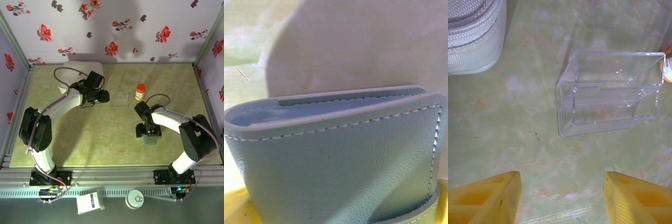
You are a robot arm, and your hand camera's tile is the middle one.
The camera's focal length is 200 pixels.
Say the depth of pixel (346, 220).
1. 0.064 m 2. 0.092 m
1. 0.064 m
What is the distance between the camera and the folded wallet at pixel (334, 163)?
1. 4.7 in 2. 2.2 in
2. 2.2 in
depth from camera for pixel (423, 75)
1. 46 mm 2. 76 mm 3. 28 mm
2. 76 mm
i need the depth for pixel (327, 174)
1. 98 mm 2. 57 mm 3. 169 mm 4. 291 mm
2. 57 mm
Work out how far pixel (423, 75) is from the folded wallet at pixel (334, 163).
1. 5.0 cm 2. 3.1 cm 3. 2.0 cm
1. 5.0 cm
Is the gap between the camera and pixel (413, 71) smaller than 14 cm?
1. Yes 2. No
1. Yes
